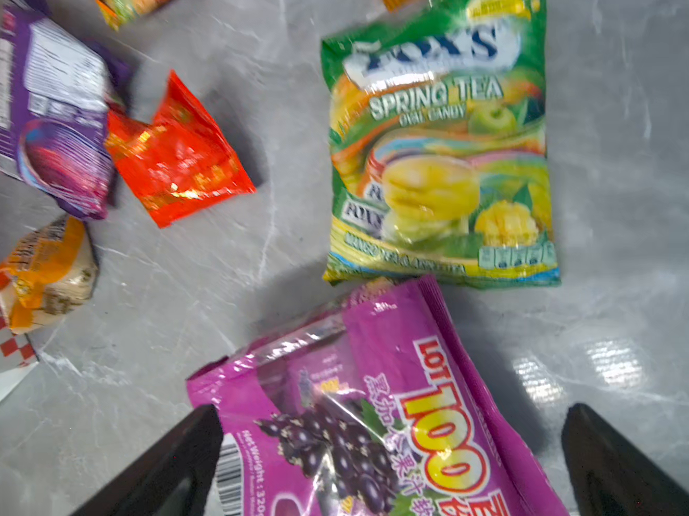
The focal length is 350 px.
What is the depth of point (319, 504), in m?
0.17
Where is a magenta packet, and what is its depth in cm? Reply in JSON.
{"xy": [372, 449], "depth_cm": 15.6}
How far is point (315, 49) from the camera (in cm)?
24.0
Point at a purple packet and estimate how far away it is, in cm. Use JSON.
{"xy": [56, 79], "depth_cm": 25.7}
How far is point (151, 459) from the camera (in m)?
0.07
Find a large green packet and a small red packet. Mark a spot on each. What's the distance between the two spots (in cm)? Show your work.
Large green packet: pixel (442, 194), depth ≈ 18.4 cm
Small red packet: pixel (175, 157), depth ≈ 22.9 cm
Offset in the image plane ≈ 16.9 cm
Depth offset = 22.9 - 18.4 = 4.5 cm
Total distance = √(offset in the image plane² + depth offset²) = √(16.9² + 4.5²) = 17.5 cm
